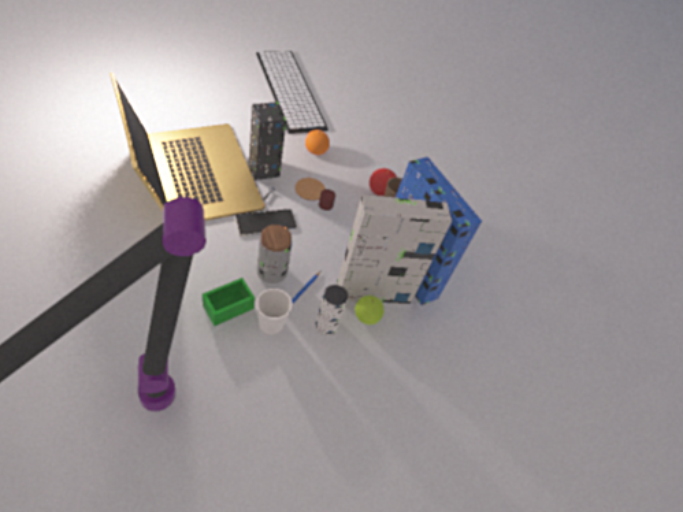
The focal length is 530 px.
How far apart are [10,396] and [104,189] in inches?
21.74

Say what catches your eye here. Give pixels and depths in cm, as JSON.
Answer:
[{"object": "cup", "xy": [273, 307], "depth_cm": 119.2}, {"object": "can", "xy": [331, 310], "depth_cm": 111.6}, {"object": "phone", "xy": [262, 219], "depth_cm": 136.7}, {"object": "box", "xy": [267, 140], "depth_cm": 135.6}]

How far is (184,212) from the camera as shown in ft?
2.166

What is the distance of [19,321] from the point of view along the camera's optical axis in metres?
1.099

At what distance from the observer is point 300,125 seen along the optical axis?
1.613 m

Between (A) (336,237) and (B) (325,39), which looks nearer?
(A) (336,237)

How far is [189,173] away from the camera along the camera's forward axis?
1416mm

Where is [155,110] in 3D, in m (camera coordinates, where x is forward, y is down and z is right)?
(1.566, -0.439, -0.561)

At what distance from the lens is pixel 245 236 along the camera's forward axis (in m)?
1.329

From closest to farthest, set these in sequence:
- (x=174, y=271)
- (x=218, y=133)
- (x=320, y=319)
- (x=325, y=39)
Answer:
(x=174, y=271) → (x=320, y=319) → (x=218, y=133) → (x=325, y=39)

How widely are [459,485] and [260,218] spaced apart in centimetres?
76.7

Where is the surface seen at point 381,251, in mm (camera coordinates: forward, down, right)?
(1122, -11, 84)

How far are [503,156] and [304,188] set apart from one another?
2.277 feet

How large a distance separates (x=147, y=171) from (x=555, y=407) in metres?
1.068

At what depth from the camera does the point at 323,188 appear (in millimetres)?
1482

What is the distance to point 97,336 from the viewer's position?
110.9cm

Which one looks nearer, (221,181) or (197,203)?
(197,203)

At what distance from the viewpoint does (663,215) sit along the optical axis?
1675mm
